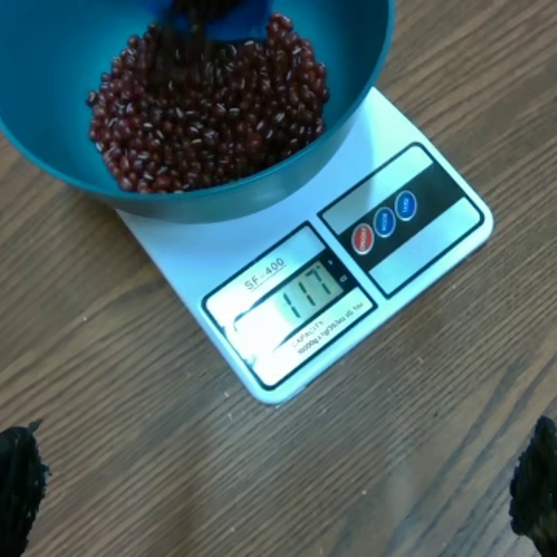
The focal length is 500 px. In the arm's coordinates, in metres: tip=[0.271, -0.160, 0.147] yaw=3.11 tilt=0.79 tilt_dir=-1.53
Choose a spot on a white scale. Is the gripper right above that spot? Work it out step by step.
White scale: at (294, 276)
Spot straight below the gripper: (306, 455)
Error right in the picture: about -0.006 m
Error up in the picture: about 0.084 m
Picture right, in the arm's axes = (cos(yaw), sin(yaw)) = (cos(3.11), sin(3.11)) = (-1.000, 0.032)
Picture up, in the arm's axes = (-sin(yaw), cos(yaw)) = (-0.032, -1.000)
Move = error right * picture right + error up * picture up = -0.006 * (-1.000, 0.032) + 0.084 * (-0.032, -1.000) = (0.003, -0.084) m
Goal = tip + move = (0.271, -0.160) + (0.003, -0.084) = (0.274, -0.244) m
Length of the move = sqrt(0.003^2 + (-0.084)^2) = 0.084 m
Lined up (within 0.02 m)? 0.084 >= 0.02, so no
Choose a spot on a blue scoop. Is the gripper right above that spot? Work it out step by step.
Blue scoop: at (240, 25)
Spot straight below the gripper: (306, 455)
Error right in the picture: about -0.033 m
Error up in the picture: about 0.212 m
Picture right, in the arm's axes = (cos(yaw), sin(yaw)) = (cos(3.11), sin(3.11)) = (-1.000, 0.032)
Picture up, in the arm's axes = (-sin(yaw), cos(yaw)) = (-0.032, -1.000)
Move = error right * picture right + error up * picture up = -0.033 * (-1.000, 0.032) + 0.212 * (-0.032, -1.000) = (0.026, -0.213) m
Goal = tip + move = (0.271, -0.160) + (0.026, -0.213) = (0.297, -0.373) m
Length of the move = sqrt(0.026^2 + (-0.213)^2) = 0.215 m
Lined up (within 0.02 m)? 0.215 >= 0.02, so no
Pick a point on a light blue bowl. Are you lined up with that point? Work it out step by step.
Light blue bowl: at (50, 41)
Spot straight below the gripper: (306, 455)
Error right in the picture: about -0.118 m
Error up in the picture: about 0.182 m
Picture right, in the arm's axes = (cos(yaw), sin(yaw)) = (cos(3.11), sin(3.11)) = (-1.000, 0.032)
Picture up, in the arm's axes = (-sin(yaw), cos(yaw)) = (-0.032, -1.000)
Move = error right * picture right + error up * picture up = -0.118 * (-1.000, 0.032) + 0.182 * (-0.032, -1.000) = (0.112, -0.186) m
Goal = tip + move = (0.271, -0.160) + (0.112, -0.186) = (0.383, -0.346) m
Length of the move = sqrt(0.112^2 + (-0.186)^2) = 0.217 m
Lined up (within 0.02 m)? 0.217 >= 0.02, so no
